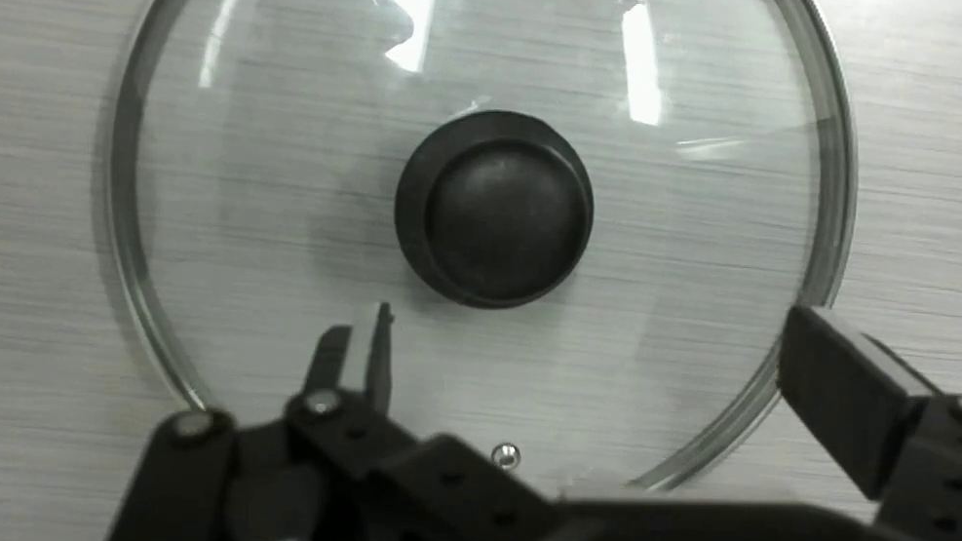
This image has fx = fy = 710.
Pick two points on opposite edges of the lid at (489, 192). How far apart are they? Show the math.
Real size ≈ 25.6 cm
Edge pixels: (107, 192), (853, 192)
Size in pixels = 853 - 107 = 746 px
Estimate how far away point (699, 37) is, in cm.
24.3
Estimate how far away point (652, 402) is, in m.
0.264
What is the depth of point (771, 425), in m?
0.270
